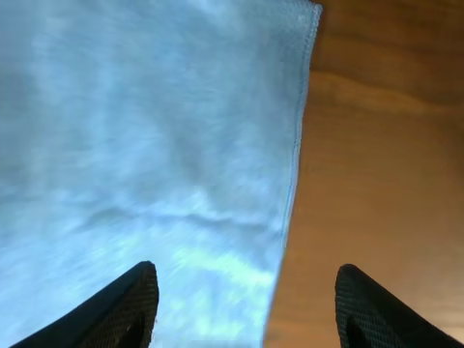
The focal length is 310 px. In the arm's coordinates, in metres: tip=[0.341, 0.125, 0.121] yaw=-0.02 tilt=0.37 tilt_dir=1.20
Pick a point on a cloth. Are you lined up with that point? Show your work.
Cloth: pixel (122, 101)
Where the gripper would land: (220, 206)
Gap right in the picture ≈ -0.067 m
Gap up in the picture ≈ 0.073 m
Picture right, in the arm's axes = (cos(yaw), sin(yaw)) = (cos(-0.02), sin(-0.02)) = (1.000, -0.020)
Picture up, in the arm's axes = (-sin(yaw), cos(yaw)) = (0.020, 1.000)
Move = gap right * picture right + gap up * picture up = -0.067 * (1.000, -0.020) + 0.073 * (0.020, 1.000) = (-0.066, 0.074) m
Goal = tip + move = (0.341, 0.125) + (-0.066, 0.074) = (0.275, 0.199) m
Distance to move = sqrt((-0.066)^2 + 0.074^2) = 0.099 m
Lined up (within 0.02 m)? 0.099 >= 0.02, so no
